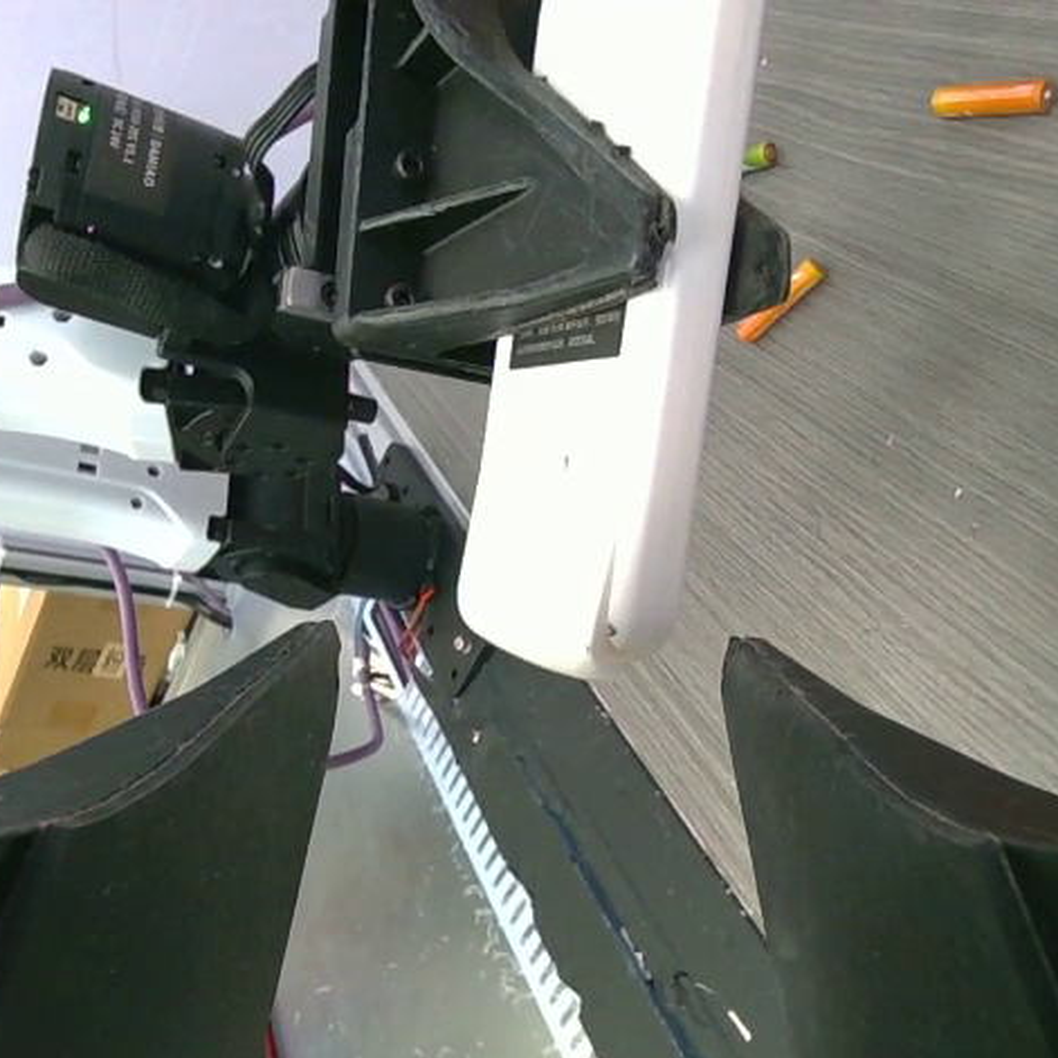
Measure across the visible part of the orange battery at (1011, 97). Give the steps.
True size ≈ 4.2 cm
Edge pixels: (932, 103), (1056, 95)
Size in pixels = sqrt((1056 - 932)^2 + (103 - 95)^2) = 124 px
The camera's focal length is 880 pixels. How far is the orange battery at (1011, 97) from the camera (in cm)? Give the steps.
Depth = focal length * true size / size in pixels = 880 * 4.2 / 124 = 29.8 cm
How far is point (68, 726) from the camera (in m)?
0.891
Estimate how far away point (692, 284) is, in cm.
13.9
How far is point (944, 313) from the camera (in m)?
0.314
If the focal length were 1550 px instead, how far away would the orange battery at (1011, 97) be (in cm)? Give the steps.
Depth = focal length * true size / size in pixels = 1550 * 4.2 / 124 = 52.5 cm
